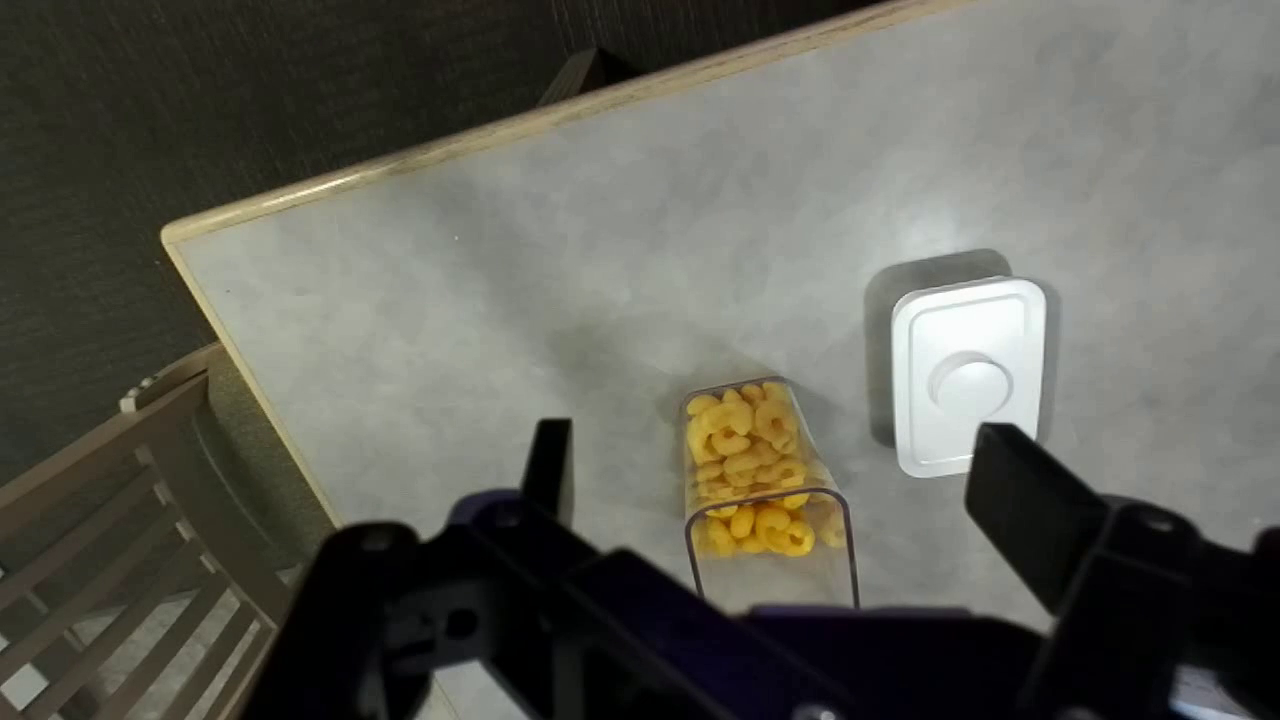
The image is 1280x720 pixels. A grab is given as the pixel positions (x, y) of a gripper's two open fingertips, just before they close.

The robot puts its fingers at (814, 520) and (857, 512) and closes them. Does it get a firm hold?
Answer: Yes

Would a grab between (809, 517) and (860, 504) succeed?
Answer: Yes

